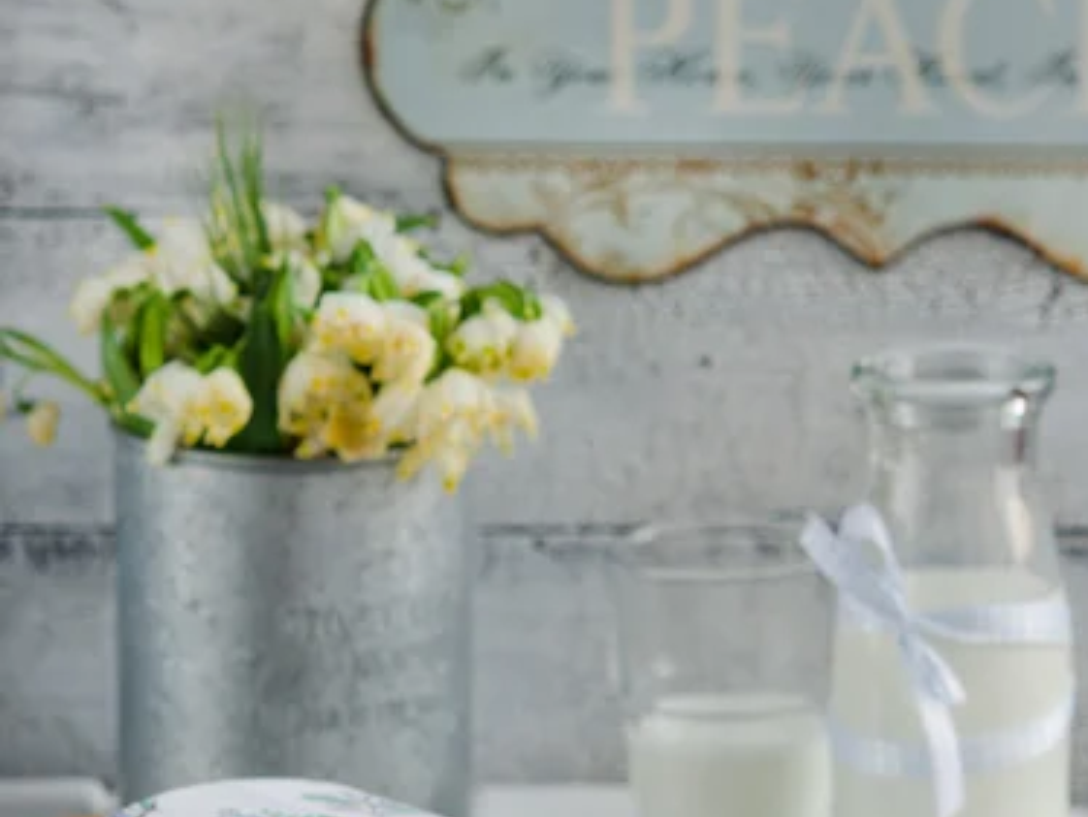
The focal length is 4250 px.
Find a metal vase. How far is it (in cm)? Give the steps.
Position in the image: (292, 626)
Opposite edges: (117, 536), (469, 716)
Span in the image = √((469 − 117)² + (716 − 536)²) = 395 px
Real span ≈ 11.5 cm
Depth = focal length × real span / span in the image = 4250 × 11.5 / 395 = 123.7 cm
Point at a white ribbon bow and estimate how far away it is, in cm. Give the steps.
Position in the image: (917, 632)
Opposite edges: (845, 516), (964, 801)
Span in the image = √((964 − 845)² + (801 − 516)²) = 309 px
Real span ≈ 8.7 cm
Depth = focal length × real span / span in the image = 4250 × 8.7 / 309 = 119.7 cm
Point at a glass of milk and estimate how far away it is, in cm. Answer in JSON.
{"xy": [1005, 681], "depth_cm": 120.5}
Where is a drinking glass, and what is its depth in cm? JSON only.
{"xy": [725, 705], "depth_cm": 126.7}
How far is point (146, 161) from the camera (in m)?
1.377
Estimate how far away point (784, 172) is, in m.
1.360
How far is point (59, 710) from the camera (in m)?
1.420
